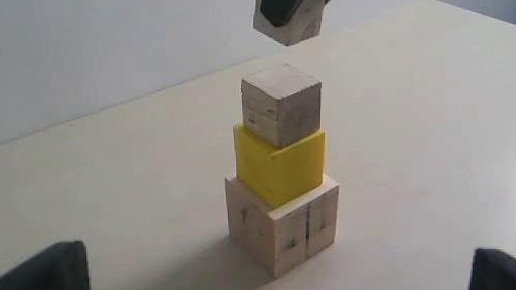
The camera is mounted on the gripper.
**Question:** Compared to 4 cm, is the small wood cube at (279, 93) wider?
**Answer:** yes

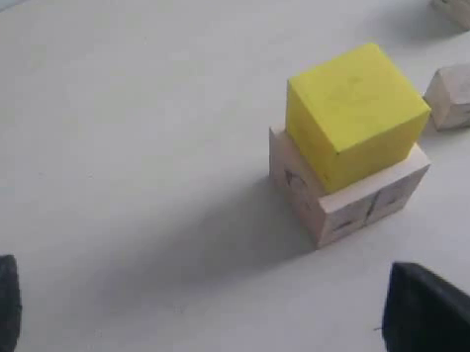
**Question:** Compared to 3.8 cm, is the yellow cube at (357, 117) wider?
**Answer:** yes

